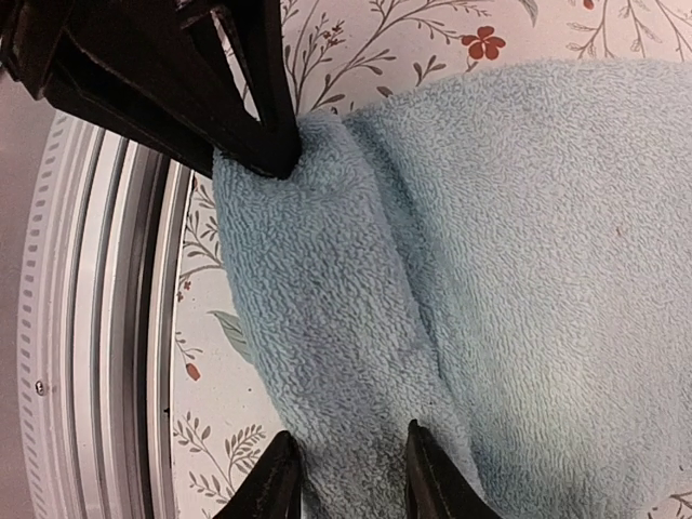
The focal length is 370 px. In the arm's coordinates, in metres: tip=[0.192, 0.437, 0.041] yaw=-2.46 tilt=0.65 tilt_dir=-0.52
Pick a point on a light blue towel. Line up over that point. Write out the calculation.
Light blue towel: at (467, 264)
Spot straight below the gripper: (352, 445)
Error right in the image: about 0.032 m
Error up in the image: about 0.051 m
Image right, in the arm's axes = (cos(yaw), sin(yaw)) = (cos(-2.46), sin(-2.46)) = (-0.777, -0.630)
Image up, in the arm's axes = (-sin(yaw), cos(yaw)) = (0.630, -0.777)
Move = error right * image right + error up * image up = 0.032 * (-0.777, -0.630) + 0.051 * (0.630, -0.777) = (0.007, -0.060) m
Goal = tip + move = (0.192, 0.437) + (0.007, -0.060) = (0.199, 0.377) m
Distance to move = sqrt(0.007^2 + (-0.060)^2) = 0.060 m
Already lined up (within 0.02 m)? 0.060 >= 0.02, so no
